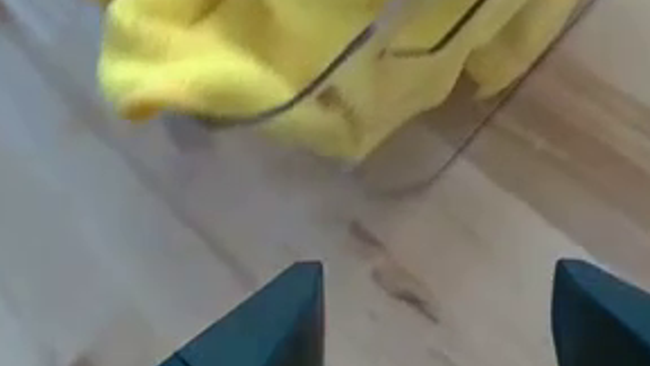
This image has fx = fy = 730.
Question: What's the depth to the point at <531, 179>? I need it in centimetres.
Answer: 25.9 centimetres

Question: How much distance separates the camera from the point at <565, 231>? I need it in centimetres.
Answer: 24.8 centimetres

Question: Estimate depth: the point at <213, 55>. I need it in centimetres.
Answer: 19.5 centimetres

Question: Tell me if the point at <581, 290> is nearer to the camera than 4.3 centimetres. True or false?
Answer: false

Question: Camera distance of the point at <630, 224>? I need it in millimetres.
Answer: 238 millimetres

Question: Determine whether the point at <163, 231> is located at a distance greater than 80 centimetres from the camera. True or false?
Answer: false

